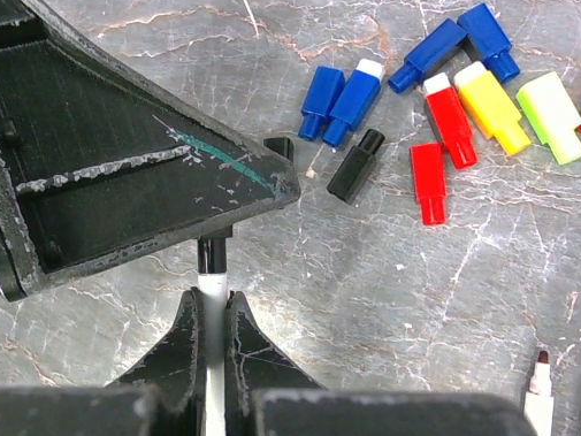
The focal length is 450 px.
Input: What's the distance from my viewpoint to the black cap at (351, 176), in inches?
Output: 7.8in from the camera.
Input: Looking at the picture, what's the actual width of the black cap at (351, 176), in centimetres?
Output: Around 1.3cm across.
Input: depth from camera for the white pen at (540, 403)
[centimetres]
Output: Its depth is about 16.9cm.
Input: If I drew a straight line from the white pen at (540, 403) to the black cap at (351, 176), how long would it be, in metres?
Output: I get 0.115m.
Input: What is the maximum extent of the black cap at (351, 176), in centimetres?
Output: My estimate is 3.4cm.
